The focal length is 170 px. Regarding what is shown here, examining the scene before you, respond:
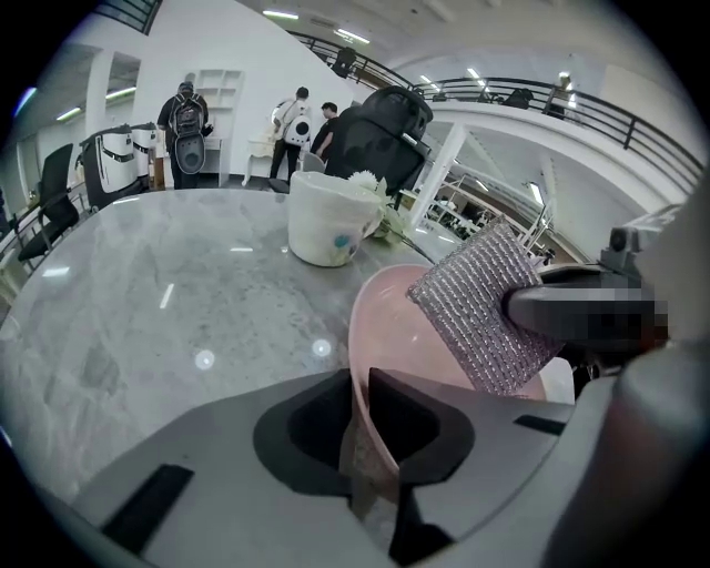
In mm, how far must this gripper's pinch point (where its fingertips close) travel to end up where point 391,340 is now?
44

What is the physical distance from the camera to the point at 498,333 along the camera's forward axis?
0.320 ft

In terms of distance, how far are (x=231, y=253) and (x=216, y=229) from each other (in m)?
0.066

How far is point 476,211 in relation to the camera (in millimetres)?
3259

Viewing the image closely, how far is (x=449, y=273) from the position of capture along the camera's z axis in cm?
10.4

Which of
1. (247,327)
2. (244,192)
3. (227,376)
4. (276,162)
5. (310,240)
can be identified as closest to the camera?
(227,376)

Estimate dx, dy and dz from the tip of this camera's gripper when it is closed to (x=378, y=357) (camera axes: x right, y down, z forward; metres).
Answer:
(0.009, 0.007, 0.026)

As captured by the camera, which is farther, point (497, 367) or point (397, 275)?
point (397, 275)

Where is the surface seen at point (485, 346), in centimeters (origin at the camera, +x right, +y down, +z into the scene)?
(9.3, 4.4, 10.2)

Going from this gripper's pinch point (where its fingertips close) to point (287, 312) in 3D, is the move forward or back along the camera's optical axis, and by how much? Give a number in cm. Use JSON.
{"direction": "forward", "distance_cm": 2.6}

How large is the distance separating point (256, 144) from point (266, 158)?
30.4 centimetres

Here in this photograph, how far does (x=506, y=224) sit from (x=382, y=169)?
70.9cm

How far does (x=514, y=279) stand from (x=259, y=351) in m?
0.183

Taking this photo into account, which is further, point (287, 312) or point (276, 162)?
point (276, 162)

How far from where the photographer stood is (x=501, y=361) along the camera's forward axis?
0.316 feet

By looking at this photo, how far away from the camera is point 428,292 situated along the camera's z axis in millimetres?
109

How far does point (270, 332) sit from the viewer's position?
117mm

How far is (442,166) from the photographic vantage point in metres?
2.522

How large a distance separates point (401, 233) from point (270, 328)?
0.262m

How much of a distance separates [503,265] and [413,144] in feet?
2.344

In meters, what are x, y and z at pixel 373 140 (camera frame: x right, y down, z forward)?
(0.053, -0.526, 0.485)

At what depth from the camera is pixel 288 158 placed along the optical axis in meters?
2.063

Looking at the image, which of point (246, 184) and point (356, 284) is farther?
point (246, 184)

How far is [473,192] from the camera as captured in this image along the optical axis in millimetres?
3730

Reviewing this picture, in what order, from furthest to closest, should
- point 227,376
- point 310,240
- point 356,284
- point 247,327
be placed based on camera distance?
point 356,284, point 310,240, point 247,327, point 227,376

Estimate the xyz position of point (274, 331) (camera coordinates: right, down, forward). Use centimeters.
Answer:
(-6.5, 3.4, 12.0)

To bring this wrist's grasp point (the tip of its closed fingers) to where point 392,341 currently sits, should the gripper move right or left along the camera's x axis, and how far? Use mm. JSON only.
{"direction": "right", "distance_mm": 23}
